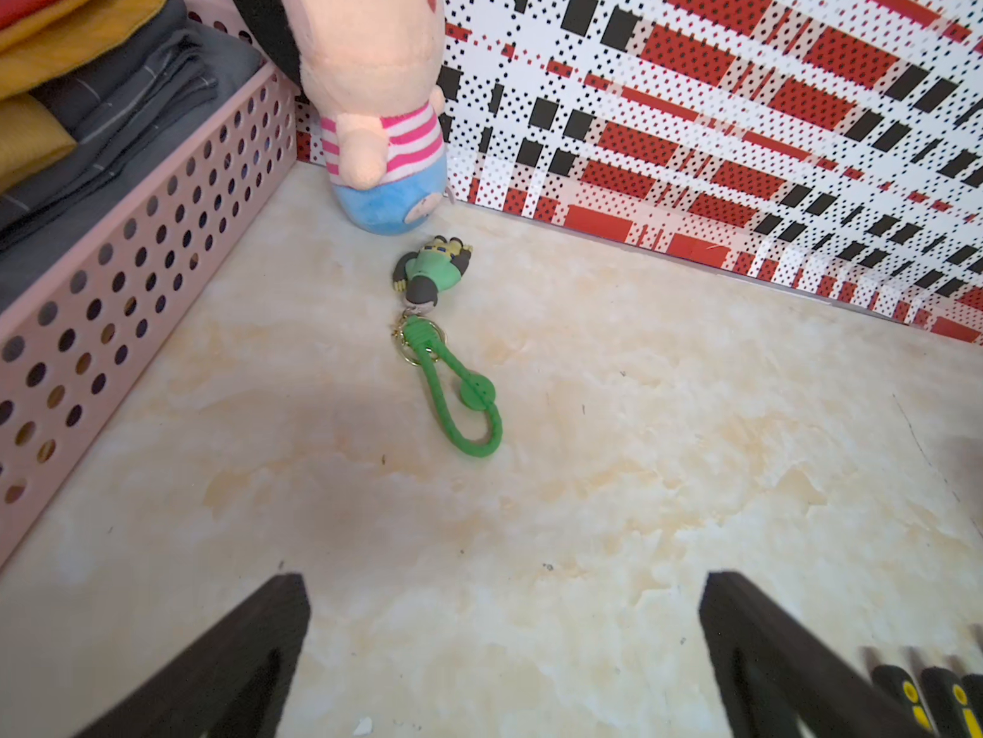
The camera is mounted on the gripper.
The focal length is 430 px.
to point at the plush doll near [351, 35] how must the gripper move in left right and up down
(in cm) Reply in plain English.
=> Move the gripper 7.1 cm to the left and 12.2 cm up.
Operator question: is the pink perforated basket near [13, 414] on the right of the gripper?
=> no
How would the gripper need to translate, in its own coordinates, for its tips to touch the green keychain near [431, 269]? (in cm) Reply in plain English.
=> 4.7 cm to the left, 0.8 cm up and 20.8 cm forward, gripper frame.
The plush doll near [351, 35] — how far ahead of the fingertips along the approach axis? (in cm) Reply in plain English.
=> Roughly 17.9 cm ahead of the tips.
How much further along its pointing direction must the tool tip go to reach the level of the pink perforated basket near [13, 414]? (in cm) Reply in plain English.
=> About 5.9 cm.
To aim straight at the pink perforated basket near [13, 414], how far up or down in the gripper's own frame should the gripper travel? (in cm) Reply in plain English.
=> Should be 0.5 cm up.
